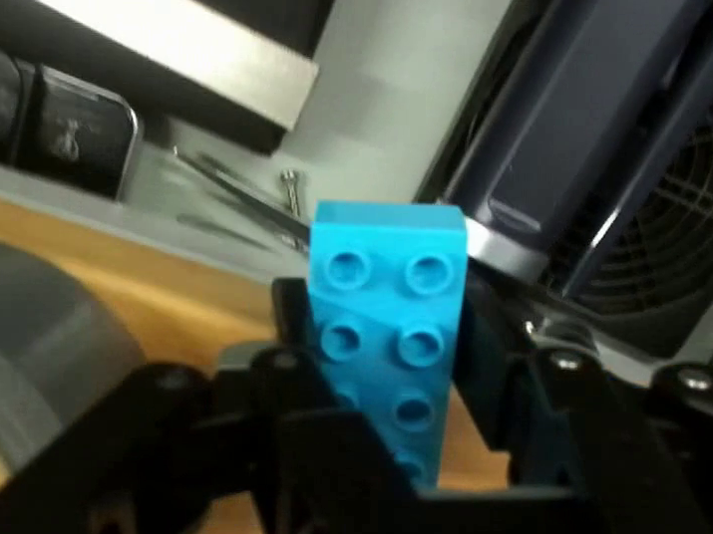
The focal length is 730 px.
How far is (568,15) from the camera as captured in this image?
0.848 feet

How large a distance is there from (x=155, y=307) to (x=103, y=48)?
0.160 m

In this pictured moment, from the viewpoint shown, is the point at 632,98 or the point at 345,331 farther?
the point at 632,98

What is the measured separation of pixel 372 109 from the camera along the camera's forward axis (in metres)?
0.310

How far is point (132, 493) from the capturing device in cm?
9.4

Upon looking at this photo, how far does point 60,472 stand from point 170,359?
9.4cm

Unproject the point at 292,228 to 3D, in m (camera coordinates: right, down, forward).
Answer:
(-0.028, -0.016, 0.313)

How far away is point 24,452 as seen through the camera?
140 mm

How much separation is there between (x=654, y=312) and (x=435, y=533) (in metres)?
0.256

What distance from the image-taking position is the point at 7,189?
8.86 inches

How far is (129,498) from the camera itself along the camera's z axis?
93 millimetres

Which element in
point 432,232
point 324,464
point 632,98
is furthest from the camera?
point 632,98

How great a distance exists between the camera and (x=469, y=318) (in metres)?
0.160

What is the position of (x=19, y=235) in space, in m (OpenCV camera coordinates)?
(-0.088, -0.008, 0.183)

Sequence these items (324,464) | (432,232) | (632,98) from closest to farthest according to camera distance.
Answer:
1. (324,464)
2. (432,232)
3. (632,98)

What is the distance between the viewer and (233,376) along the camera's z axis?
12.7 centimetres

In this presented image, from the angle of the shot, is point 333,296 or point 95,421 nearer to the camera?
point 95,421

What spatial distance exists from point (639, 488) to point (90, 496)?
0.066m

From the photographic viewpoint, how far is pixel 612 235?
0.918 ft

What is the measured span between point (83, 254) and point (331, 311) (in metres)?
0.076

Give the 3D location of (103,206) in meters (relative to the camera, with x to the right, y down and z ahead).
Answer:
(-0.090, -0.022, 0.253)

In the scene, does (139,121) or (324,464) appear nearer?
(324,464)

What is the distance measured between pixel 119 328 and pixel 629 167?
0.189m
